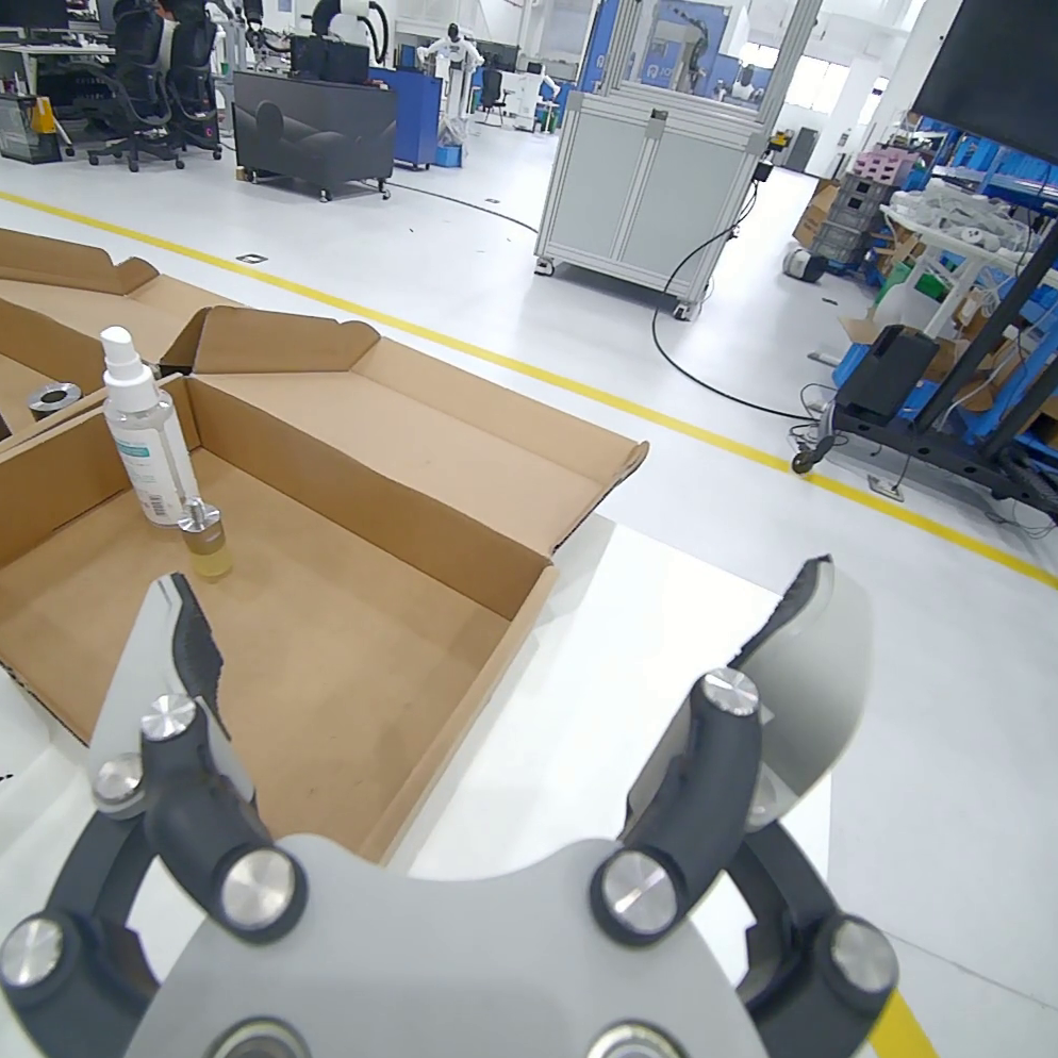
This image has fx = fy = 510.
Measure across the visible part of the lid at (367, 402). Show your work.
True size ≈ 35.4 cm
Endpoints: (201, 331), (599, 501)
Apparent size = √((599 − 201)² + (501 − 331)²) = 433 px
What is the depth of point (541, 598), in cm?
29.3
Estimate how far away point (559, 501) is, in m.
0.41
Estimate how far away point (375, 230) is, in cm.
294.8
